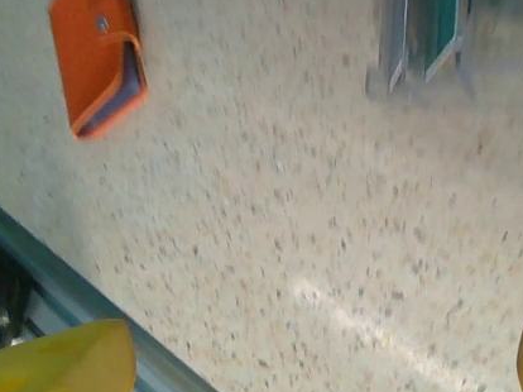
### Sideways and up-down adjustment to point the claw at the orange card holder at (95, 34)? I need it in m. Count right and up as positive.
(-0.146, 0.005)

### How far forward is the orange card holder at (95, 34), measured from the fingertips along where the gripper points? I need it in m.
0.251

